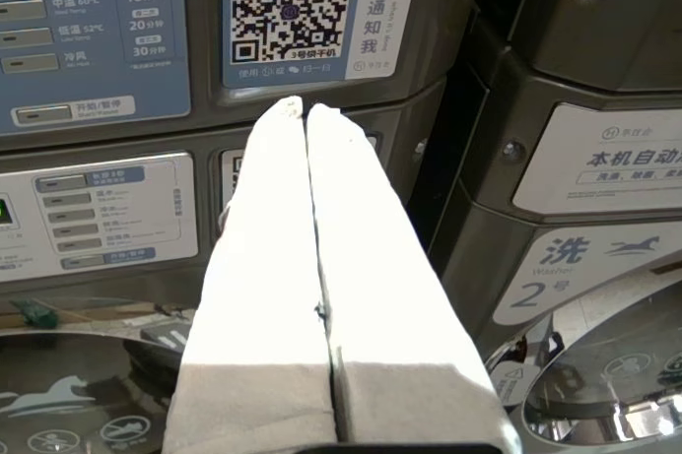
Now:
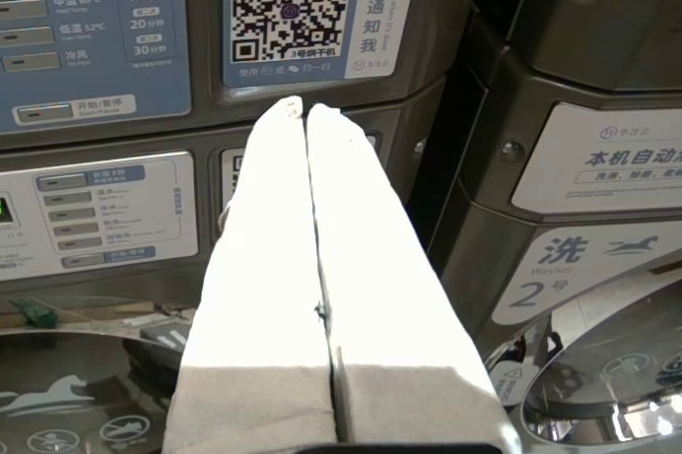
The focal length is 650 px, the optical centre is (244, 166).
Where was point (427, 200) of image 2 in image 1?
[427, 200]
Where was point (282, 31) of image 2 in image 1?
[282, 31]
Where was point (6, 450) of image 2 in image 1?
[6, 450]
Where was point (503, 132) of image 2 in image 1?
[504, 133]
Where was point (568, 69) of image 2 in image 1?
[570, 69]
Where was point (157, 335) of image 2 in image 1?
[157, 335]
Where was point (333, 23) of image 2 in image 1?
[333, 23]
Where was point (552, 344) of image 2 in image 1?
[553, 344]
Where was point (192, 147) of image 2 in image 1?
[192, 148]
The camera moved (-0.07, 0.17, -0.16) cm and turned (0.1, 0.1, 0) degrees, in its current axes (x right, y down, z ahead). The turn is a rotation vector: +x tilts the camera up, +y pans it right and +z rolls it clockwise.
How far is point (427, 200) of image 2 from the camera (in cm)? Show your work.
Match in image 1: (427, 200)
Lens distortion: small
With the camera's turn undone = (427, 200) rotated by (-0.1, -0.1, 0) degrees = (426, 201)
Shift in x = 426 - 427 = -1 px, too small to triangulate
Depth by eye ≈ 58.5 cm
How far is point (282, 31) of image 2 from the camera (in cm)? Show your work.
Match in image 1: (282, 31)
Lens distortion: small
With the camera's turn undone = (282, 31) rotated by (-0.1, -0.1, 0) degrees = (281, 32)
Shift in x = 281 - 282 = -1 px, too small to triangulate
Depth by eye ≈ 34.7 cm
